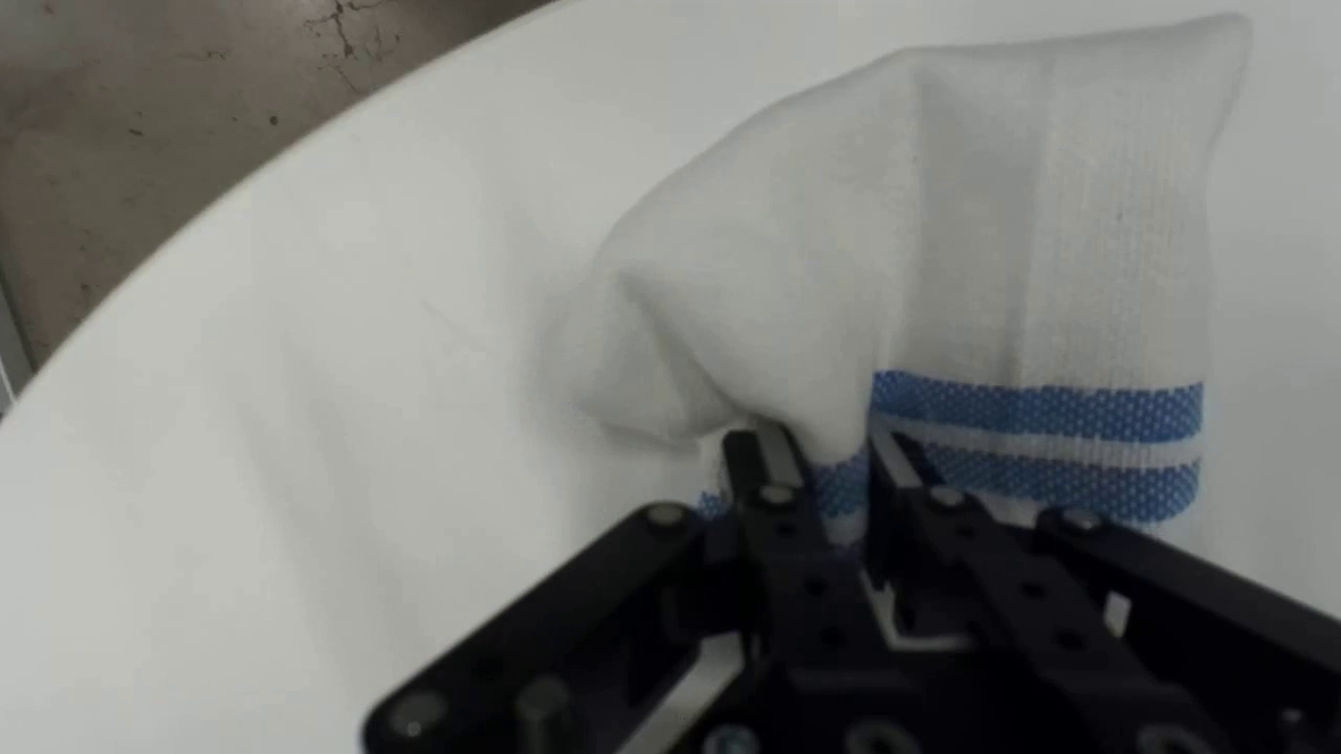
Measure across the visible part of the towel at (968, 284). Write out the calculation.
Physical size ≈ 12.4 cm
Edge pixels: (563, 311), (1209, 269)
Size in the image = sqrt((1209 - 563)^2 + (311 - 269)^2) = 647 px
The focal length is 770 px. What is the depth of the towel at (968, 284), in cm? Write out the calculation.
Depth = focal length * physical size / size in the image = 770 * 12.4 / 647 = 14.8 cm
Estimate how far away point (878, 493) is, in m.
0.15
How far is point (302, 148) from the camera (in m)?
0.21
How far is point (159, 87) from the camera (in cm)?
109.1
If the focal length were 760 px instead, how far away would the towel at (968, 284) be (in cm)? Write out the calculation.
Depth = focal length * physical size / size in the image = 760 * 12.4 / 647 = 14.6 cm
